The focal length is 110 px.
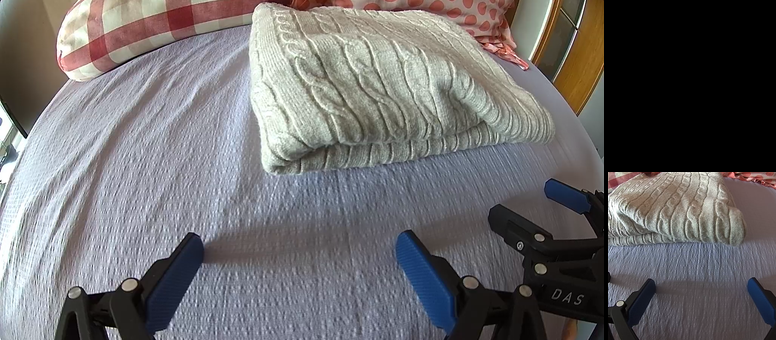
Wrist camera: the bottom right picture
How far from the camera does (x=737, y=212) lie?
8.6 cm

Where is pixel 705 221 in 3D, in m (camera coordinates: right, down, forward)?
(0.011, -0.029, 0.088)

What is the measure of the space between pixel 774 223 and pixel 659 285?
205 millimetres

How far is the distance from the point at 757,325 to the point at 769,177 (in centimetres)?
39.6

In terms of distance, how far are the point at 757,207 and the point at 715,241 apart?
0.156 meters

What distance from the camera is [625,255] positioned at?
13.9 cm

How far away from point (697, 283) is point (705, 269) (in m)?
0.019

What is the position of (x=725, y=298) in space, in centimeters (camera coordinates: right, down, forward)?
(3.3, 4.4, 10.3)

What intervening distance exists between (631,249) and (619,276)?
44 millimetres

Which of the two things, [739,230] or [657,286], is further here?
[657,286]

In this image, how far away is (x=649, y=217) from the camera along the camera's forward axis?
3.84 inches

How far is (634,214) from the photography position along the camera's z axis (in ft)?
0.319

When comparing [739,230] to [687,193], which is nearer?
[739,230]

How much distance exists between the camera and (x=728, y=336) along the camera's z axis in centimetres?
8.3

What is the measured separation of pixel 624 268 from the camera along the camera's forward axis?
0.129 m

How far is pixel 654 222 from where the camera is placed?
9.7 centimetres

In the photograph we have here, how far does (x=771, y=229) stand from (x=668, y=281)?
171mm

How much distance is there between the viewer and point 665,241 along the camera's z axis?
0.455 feet

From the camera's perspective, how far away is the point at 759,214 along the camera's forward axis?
16.3cm

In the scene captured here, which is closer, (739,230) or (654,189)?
(739,230)

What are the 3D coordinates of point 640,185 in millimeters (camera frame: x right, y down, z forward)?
(-90, -115, 146)
